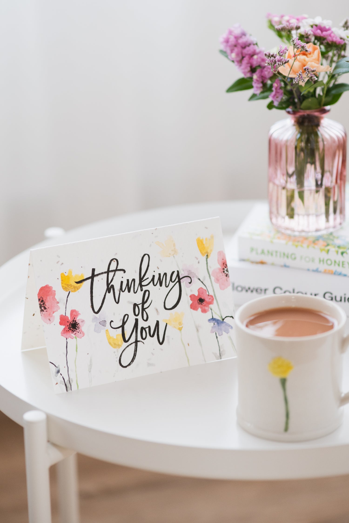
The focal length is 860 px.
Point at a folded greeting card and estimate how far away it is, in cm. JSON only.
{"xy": [130, 304], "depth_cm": 69.7}
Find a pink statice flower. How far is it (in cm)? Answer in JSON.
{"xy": [246, 56], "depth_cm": 76.5}
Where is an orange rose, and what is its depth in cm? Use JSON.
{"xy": [303, 61], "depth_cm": 71.9}
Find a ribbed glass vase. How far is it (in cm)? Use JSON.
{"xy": [307, 173], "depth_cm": 80.7}
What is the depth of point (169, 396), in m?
0.674
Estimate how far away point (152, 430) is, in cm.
63.3
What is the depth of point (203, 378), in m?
0.696
